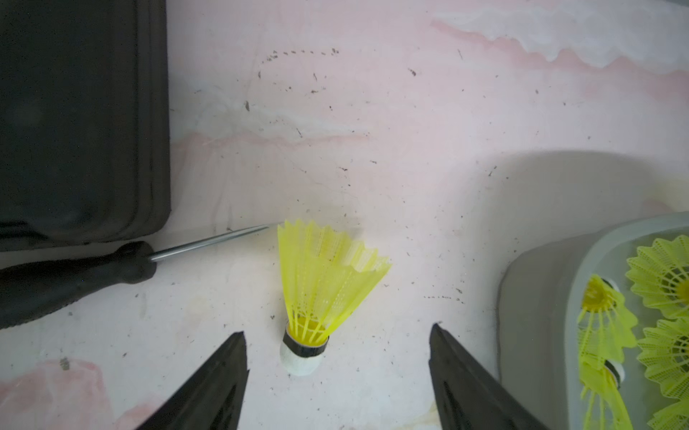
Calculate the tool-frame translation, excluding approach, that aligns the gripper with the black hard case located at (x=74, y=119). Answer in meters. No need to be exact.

0.09 left / 0.08 up

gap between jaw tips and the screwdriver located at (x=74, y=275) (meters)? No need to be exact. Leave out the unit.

0.13

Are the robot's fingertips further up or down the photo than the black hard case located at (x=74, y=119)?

down

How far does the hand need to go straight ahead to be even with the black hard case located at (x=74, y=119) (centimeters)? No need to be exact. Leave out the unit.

3

